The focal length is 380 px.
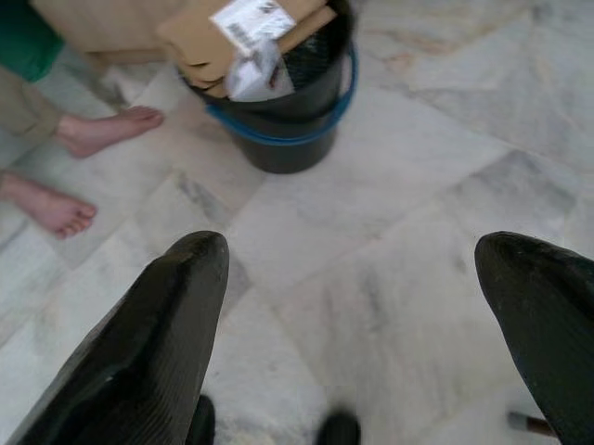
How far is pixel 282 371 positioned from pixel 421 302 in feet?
0.927

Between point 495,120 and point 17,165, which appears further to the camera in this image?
point 17,165

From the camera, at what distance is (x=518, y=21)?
34.11 inches

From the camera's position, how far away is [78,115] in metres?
0.933

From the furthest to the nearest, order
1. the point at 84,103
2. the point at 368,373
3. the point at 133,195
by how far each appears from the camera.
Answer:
the point at 84,103 → the point at 133,195 → the point at 368,373

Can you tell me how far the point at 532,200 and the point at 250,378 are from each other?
631 millimetres

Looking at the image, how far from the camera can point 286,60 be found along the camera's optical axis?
640 mm

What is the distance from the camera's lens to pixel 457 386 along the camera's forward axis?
0.641 metres

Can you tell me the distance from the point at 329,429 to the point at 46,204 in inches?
28.65

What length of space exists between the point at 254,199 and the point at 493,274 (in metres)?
0.719

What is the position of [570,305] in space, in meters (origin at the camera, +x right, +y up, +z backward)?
(0.048, -0.016, -0.065)

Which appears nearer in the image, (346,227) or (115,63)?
(346,227)

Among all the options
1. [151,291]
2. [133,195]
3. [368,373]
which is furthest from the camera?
[133,195]

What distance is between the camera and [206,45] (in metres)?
0.573

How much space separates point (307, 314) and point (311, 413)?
0.168 meters

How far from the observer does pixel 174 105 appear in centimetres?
89.9

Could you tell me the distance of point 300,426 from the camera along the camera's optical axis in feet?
2.126

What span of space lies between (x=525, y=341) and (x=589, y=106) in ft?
3.079

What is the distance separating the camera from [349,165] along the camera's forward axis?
0.803 meters

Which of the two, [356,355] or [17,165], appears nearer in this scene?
[356,355]

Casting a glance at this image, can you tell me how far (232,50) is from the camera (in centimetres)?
57.3

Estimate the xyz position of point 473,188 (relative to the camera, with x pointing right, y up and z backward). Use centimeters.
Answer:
(35.6, 5.4, -74.8)

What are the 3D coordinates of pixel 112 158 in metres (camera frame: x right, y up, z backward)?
(-0.426, 0.133, -0.880)
